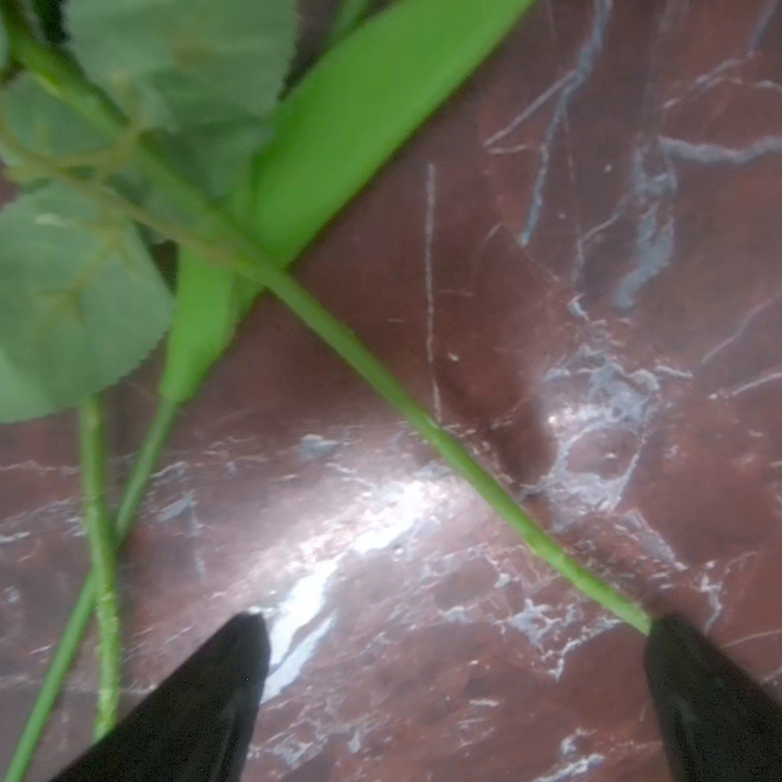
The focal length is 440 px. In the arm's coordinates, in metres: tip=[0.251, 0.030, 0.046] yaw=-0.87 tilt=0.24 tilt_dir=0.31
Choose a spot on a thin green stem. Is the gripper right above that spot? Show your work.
Thin green stem: pixel (98, 525)
Where the gripper would land: (445, 532)
Error right in the image ≈ -0.094 m
Error up in the image ≈ 0.008 m
Image right, in the arm's axes = (cos(yaw), sin(yaw)) = (cos(-0.87), sin(-0.87)) = (0.645, -0.764)
Image up, in the arm's axes = (-sin(yaw), cos(yaw)) = (0.764, 0.645)
Move = error right × image right + error up × image up = -0.094 × (0.645, -0.764) + 0.008 × (0.764, 0.645) = (-0.055, 0.077) m
Target = tip + move = (0.251, 0.030) + (-0.055, 0.077) = (0.196, 0.107) m
Distance to move = √((-0.055)² + 0.077²) = 0.095 m
Lined up (within 0.02 m)? 0.095 ≥ 0.02, so no
